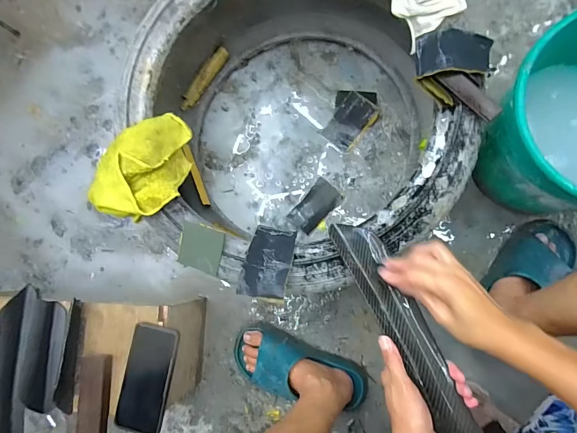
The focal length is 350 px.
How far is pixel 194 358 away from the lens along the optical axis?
689 millimetres

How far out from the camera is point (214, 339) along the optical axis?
2.449 ft

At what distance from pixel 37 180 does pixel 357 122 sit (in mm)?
765

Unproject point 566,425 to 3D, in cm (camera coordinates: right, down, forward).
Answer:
(32.3, 24.2, 40.3)

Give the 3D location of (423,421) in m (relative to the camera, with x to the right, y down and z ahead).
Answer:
(0.144, 0.219, 0.370)

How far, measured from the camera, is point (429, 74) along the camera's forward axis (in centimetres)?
49.0

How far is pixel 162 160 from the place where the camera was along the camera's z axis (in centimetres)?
55.6

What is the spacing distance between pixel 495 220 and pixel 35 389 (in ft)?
2.877

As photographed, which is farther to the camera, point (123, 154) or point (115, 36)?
point (115, 36)

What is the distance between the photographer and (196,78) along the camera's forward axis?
756 millimetres

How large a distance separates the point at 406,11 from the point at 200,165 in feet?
1.623

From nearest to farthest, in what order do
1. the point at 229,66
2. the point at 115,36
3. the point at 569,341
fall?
1. the point at 569,341
2. the point at 229,66
3. the point at 115,36

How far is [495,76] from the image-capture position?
2.320 ft

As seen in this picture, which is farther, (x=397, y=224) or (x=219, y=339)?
(x=219, y=339)

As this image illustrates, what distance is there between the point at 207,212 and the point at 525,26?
760 mm

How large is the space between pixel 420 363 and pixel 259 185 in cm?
47.7

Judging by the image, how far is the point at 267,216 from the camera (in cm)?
74.8

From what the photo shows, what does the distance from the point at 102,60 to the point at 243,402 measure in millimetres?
853

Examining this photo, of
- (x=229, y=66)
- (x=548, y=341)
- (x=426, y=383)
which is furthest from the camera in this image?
(x=229, y=66)

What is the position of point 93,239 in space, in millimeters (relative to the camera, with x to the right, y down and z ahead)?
(-456, 54, 809)

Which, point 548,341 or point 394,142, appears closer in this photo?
point 548,341

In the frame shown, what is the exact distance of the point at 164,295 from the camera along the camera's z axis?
76.0cm

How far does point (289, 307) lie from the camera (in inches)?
28.53
